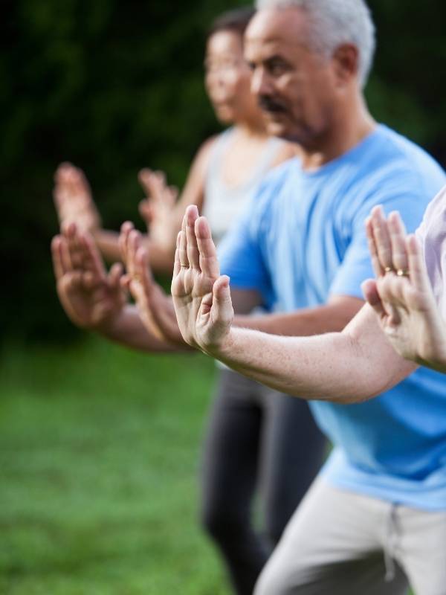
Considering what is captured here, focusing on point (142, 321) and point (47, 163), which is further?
point (47, 163)

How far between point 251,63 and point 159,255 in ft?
8.22

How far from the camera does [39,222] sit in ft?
48.6

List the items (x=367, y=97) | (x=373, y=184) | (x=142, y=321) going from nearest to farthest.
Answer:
(x=373, y=184)
(x=142, y=321)
(x=367, y=97)

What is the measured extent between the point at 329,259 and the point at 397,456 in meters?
0.43

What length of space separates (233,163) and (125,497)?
10.1ft

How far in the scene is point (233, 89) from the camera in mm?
7053

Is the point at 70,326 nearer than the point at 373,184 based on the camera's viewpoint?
No

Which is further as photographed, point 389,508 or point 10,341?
point 10,341

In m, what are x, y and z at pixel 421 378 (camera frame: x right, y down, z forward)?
(0.40, 0.16, 4.26)

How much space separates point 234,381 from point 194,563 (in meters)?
1.89

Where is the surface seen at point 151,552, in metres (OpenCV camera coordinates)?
(-0.29, 1.01, 8.43)

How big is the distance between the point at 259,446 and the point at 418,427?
215 cm

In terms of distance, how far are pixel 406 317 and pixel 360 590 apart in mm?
1736

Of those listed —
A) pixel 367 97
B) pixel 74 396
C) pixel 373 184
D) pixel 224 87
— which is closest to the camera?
pixel 373 184

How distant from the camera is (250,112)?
7.12 metres

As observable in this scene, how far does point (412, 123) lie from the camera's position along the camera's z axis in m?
18.0

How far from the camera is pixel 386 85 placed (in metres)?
19.1

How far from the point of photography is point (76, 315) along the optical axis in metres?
5.09

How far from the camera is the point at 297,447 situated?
239 inches

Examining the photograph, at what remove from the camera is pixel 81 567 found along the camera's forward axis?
26.6 ft

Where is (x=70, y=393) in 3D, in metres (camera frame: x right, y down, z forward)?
(-0.97, 0.61, 13.55)

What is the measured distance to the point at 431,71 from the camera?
20.1 m
